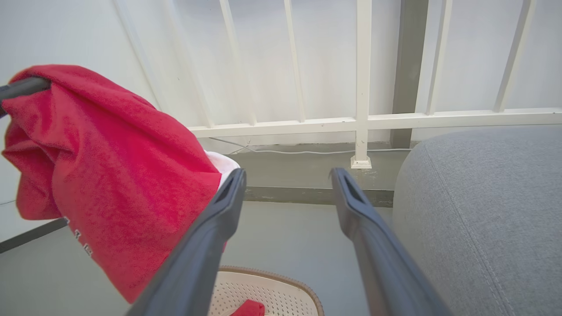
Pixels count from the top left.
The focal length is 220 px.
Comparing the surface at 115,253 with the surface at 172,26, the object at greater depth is the surface at 172,26.
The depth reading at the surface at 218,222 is 0.079 meters.
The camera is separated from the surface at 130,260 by 0.149 meters.
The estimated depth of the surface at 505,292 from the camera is 0.184 meters.
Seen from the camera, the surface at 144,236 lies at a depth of 0.153 meters.
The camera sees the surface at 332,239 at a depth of 0.629 meters.
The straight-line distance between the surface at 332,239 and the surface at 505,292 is 0.463 meters.
